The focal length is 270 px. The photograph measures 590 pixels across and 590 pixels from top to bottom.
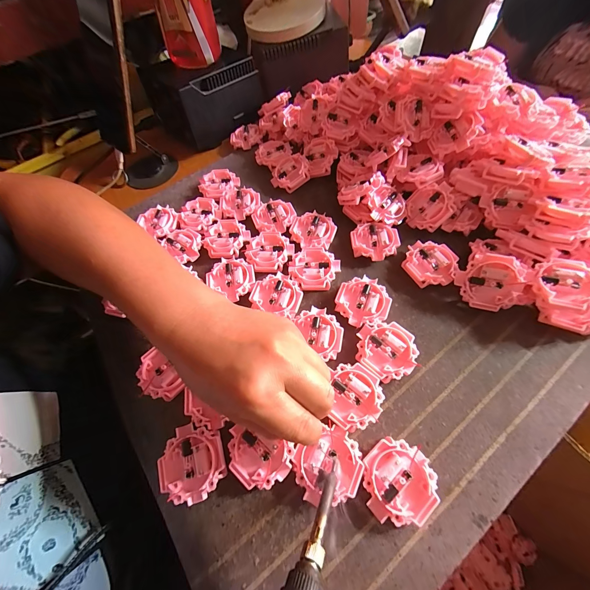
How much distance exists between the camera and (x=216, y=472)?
21.0 cm

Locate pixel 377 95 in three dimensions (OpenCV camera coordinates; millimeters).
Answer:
(103, -252, 337)

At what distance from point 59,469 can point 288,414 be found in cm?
25.0

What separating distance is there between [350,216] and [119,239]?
0.816 ft

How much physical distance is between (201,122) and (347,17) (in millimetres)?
477

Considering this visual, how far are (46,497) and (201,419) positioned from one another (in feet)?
0.47

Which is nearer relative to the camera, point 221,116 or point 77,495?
point 77,495

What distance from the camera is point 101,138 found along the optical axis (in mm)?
461

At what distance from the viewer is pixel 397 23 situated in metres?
0.47

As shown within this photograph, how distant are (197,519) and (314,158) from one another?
40.7 centimetres

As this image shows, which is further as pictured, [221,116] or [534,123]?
[221,116]

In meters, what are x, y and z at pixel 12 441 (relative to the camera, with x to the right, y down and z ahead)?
(-0.216, 0.111, 0.204)

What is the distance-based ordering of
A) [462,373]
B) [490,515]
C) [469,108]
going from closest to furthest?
[490,515] < [462,373] < [469,108]

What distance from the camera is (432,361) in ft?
0.82

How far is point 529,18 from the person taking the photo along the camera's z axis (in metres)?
0.63

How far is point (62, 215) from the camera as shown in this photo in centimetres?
20.9

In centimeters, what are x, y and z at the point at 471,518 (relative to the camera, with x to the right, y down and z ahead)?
(13.0, 16.4, 19.6)

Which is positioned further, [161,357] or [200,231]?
[200,231]

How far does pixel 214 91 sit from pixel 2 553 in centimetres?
51.9

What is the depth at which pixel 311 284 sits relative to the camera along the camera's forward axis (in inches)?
11.18

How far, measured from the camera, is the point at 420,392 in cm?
23.9

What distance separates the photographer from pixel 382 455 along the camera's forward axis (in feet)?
0.68

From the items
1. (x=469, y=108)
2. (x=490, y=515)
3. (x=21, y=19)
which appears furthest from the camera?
(x=21, y=19)
